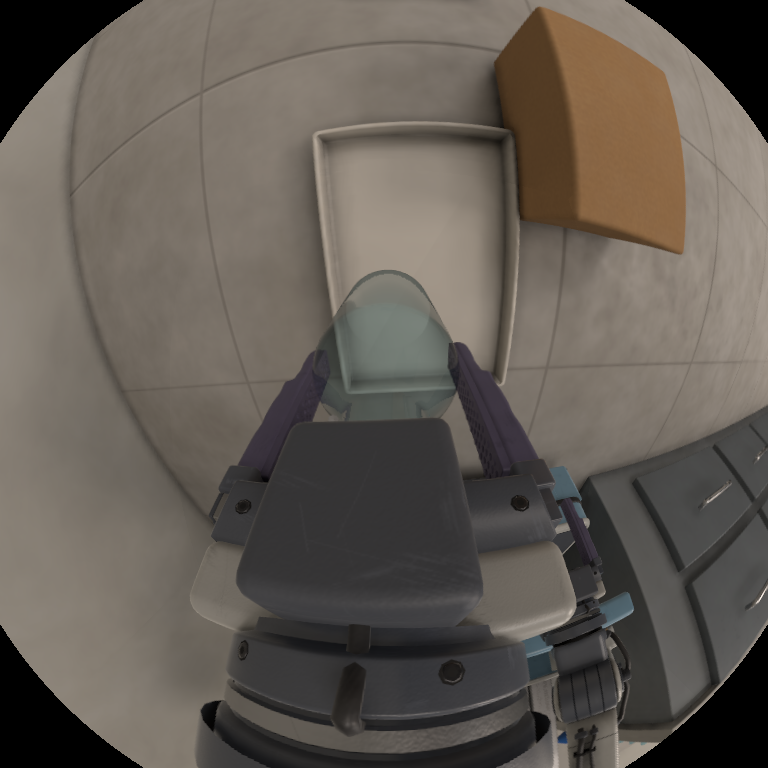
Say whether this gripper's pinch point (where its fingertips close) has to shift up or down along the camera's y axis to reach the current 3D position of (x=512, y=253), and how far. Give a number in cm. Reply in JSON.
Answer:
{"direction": "up", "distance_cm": 17.4}

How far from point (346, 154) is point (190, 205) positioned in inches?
11.29

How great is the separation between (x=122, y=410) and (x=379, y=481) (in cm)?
92.2

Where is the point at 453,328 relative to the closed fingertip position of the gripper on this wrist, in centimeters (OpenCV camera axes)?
(11.2, -7.5, 26.7)

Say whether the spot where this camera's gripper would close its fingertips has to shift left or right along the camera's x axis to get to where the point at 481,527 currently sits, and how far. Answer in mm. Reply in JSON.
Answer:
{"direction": "right", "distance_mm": 18}

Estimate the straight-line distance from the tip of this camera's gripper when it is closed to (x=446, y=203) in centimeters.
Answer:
30.7

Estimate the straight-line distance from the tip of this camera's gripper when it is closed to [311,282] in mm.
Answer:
304

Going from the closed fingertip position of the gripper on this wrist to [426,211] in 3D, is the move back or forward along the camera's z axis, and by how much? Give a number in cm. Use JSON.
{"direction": "forward", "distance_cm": 17.0}

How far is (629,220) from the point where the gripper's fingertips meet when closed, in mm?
313

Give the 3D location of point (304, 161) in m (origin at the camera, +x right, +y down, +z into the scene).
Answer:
(-0.119, -0.333, 0.301)

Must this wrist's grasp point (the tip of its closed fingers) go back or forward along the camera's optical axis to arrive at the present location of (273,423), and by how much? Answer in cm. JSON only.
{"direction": "back", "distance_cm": 6.4}

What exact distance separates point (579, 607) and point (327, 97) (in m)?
0.710

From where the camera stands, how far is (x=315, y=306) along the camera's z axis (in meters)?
0.428

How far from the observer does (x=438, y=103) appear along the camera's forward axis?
0.245m

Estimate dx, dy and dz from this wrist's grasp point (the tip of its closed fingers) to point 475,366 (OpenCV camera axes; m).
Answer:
(0.044, 0.007, -0.036)

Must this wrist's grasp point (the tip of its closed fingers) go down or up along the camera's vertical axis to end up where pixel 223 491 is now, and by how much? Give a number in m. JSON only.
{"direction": "down", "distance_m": 0.050}

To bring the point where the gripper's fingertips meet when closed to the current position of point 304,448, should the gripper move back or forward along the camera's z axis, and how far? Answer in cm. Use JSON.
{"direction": "back", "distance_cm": 12.3}

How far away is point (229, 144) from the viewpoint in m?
0.270

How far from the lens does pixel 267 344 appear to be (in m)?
0.465

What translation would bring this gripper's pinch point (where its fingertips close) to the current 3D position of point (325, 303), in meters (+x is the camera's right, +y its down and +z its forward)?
(-0.098, -0.115, 0.257)
